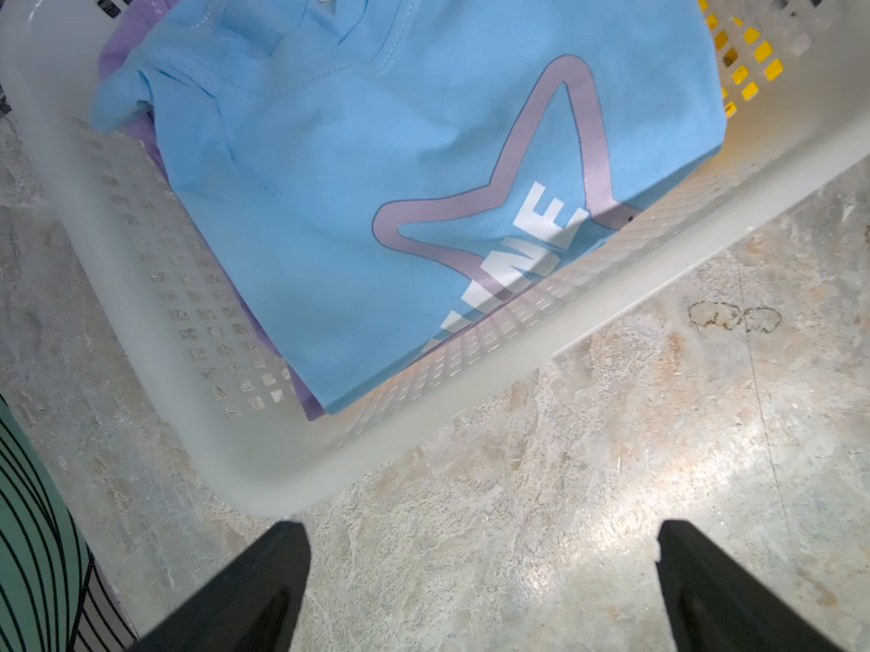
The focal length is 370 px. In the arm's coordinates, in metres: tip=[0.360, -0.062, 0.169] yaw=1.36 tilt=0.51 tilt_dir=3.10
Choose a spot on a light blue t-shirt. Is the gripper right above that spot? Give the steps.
Light blue t-shirt: at (389, 169)
Spot straight below the gripper: (503, 414)
Gap right in the image ~ -0.057 m
Gap up in the image ~ 0.132 m
Image right, in the arm's axes = (cos(yaw), sin(yaw)) = (cos(1.36), sin(1.36)) = (0.209, 0.978)
Image up, in the arm's axes = (-sin(yaw), cos(yaw)) = (-0.978, 0.209)
Move = gap right * image right + gap up * image up = -0.057 * (0.209, 0.978) + 0.132 * (-0.978, 0.209) = (-0.141, -0.028) m
New position = tip + move = (0.360, -0.062) + (-0.141, -0.028) = (0.219, -0.090) m
Length of the move = sqrt((-0.141)**2 + (-0.028)**2) = 0.144 m
Lined up (within 0.02 m)? 0.144 >= 0.02, so no
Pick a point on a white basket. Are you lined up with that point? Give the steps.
White basket: at (282, 480)
Spot straight below the gripper: (503, 414)
Gap right in the image ~ -0.092 m
Gap up in the image ~ -0.008 m
Image right, in the arm's axes = (cos(yaw), sin(yaw)) = (cos(1.36), sin(1.36)) = (0.209, 0.978)
Image up, in the arm's axes = (-sin(yaw), cos(yaw)) = (-0.978, 0.209)
Move = gap right * image right + gap up * image up = -0.092 * (0.209, 0.978) + (-0.008) * (-0.978, 0.209) = (-0.011, -0.092) m
New position = tip + move = (0.360, -0.062) + (-0.011, -0.092) = (0.349, -0.154) m
Length of the move = sqrt((-0.011)**2 + (-0.092)**2) = 0.093 m
Lined up (within 0.02 m)? 0.093 >= 0.02, so no
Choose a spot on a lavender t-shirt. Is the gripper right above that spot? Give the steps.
Lavender t-shirt: at (118, 55)
Spot straight below the gripper: (503, 414)
Gap right in the image ~ -0.188 m
Gap up in the image ~ 0.182 m
Image right, in the arm's axes = (cos(yaw), sin(yaw)) = (cos(1.36), sin(1.36)) = (0.209, 0.978)
Image up, in the arm's axes = (-sin(yaw), cos(yaw)) = (-0.978, 0.209)
Move = gap right * image right + gap up * image up = -0.188 * (0.209, 0.978) + 0.182 * (-0.978, 0.209) = (-0.217, -0.146) m
New position = tip + move = (0.360, -0.062) + (-0.217, -0.146) = (0.143, -0.208) m
Length of the move = sqrt((-0.217)**2 + (-0.146)**2) = 0.262 m
Lined up (within 0.02 m)? 0.262 >= 0.02, so no
